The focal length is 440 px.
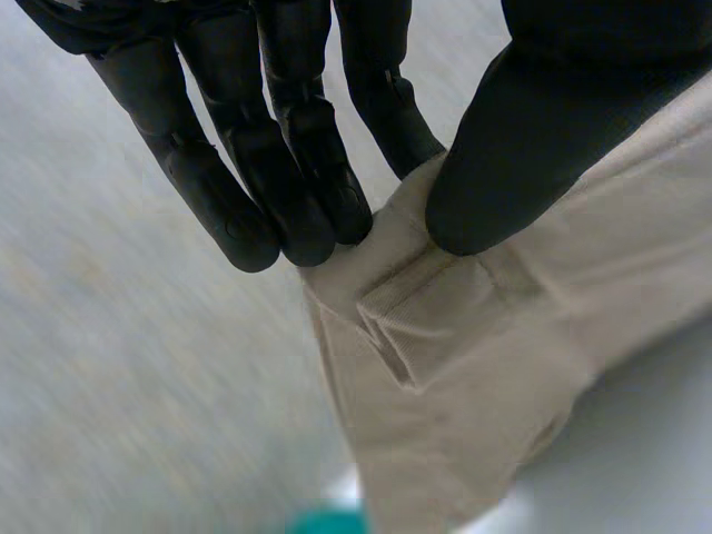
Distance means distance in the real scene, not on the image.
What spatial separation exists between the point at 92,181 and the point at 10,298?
0.163 m

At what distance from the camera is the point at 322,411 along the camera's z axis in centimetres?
58.4

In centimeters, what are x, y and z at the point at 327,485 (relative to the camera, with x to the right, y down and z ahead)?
(-3.9, 28.5, 57.7)

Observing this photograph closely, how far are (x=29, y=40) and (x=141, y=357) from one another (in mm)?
407

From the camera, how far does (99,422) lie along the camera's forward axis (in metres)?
0.507

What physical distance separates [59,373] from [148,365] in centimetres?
9.5

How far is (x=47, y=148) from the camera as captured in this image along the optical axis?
1.711ft

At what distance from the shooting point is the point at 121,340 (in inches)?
20.51

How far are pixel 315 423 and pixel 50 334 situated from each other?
1.102 feet

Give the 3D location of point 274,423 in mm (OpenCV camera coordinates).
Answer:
(-107, 197, 563)

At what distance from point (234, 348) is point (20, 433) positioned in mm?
247

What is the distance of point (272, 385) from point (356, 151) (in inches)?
14.26

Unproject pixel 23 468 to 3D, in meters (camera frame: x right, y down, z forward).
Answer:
(-0.372, 0.222, 0.484)

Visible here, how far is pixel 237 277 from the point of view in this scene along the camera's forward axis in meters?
0.564

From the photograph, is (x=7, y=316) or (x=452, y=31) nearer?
(x=7, y=316)

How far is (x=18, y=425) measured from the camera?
19.15 inches

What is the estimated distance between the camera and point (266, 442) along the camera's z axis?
1.831 feet

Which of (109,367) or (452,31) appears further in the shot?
(452,31)

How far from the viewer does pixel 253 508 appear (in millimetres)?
545

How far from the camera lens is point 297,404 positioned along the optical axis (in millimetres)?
574
